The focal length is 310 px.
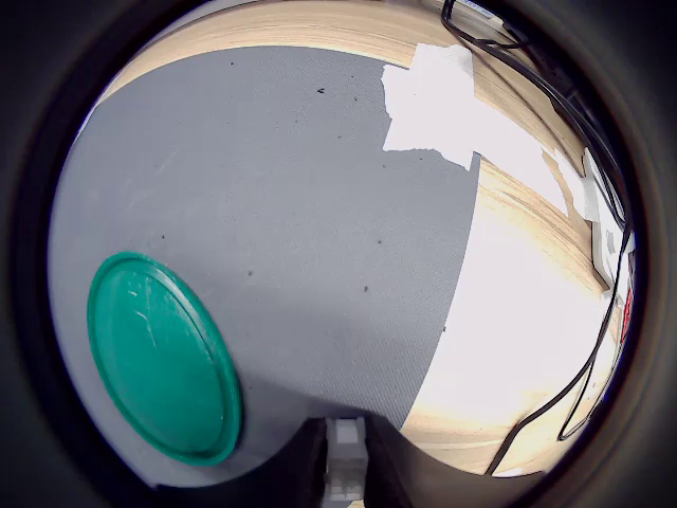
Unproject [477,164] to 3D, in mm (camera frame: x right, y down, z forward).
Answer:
(47, -34, 88)

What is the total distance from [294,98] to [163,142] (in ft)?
0.180

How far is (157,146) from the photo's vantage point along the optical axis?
8.4 centimetres

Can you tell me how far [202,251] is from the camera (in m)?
0.081

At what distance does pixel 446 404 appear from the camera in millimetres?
80

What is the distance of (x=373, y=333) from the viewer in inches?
3.21

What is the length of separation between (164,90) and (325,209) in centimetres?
11.1

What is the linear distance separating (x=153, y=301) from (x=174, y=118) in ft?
0.241

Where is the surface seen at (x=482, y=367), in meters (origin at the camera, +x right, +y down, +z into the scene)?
(0.047, 0.035, 0.082)

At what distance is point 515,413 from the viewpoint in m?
0.081

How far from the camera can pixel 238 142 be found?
0.085 meters

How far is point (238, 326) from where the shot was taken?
0.262 feet

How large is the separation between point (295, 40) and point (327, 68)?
31mm

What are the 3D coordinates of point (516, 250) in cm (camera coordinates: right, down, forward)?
(6.1, -0.4, 8.6)

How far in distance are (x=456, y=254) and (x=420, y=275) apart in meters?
0.014

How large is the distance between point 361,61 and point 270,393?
12.3 centimetres

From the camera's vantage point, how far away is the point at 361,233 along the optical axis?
3.30 inches

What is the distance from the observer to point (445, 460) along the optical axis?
3.07 inches
